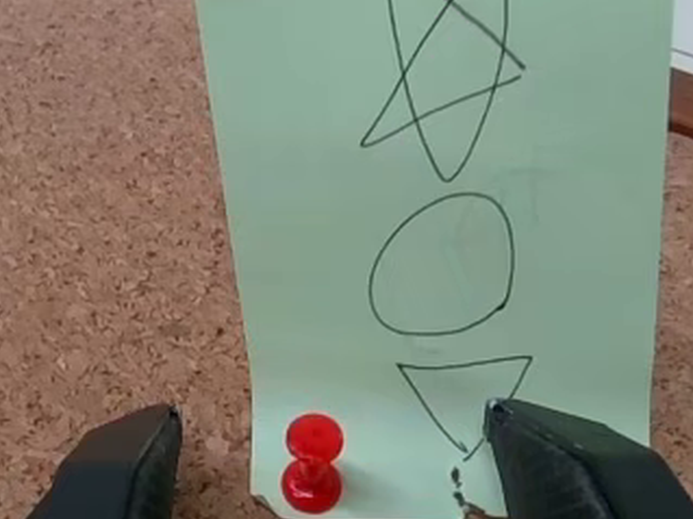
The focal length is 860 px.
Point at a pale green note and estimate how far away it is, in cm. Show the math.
Pixel: (446, 229)
Edge pixels: (230, 227), (663, 175)
Size in the image = sqrt((663 - 230)^2 + (227 - 175)^2) = 436 px
True size: about 5.0 cm
Depth = focal length * true size / size in the image = 860 * 5.0 / 436 = 9.9 cm
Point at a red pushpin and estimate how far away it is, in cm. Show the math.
Pixel: (311, 483)
Edge pixels: (311, 413), (311, 513)
Size in the image = 513 - 413 = 100 px
True size: about 1.2 cm
Depth = focal length * true size / size in the image = 860 * 1.2 / 100 = 10.3 cm
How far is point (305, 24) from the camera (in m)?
0.092
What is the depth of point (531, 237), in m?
0.099
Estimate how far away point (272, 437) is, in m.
0.112
